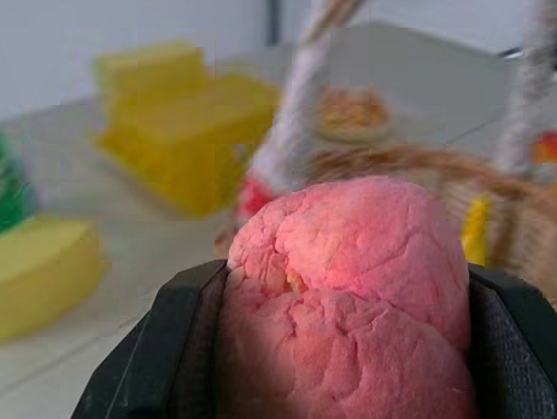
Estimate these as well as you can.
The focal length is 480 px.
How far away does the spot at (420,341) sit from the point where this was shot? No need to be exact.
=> 7 cm.
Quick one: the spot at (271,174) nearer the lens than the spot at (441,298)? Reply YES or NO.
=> NO.
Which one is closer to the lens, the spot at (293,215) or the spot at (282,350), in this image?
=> It looks like the spot at (282,350) is nearer.
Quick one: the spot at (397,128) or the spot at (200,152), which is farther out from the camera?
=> Looks like the spot at (397,128).
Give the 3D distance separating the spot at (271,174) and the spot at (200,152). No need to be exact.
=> It's about 25 cm.
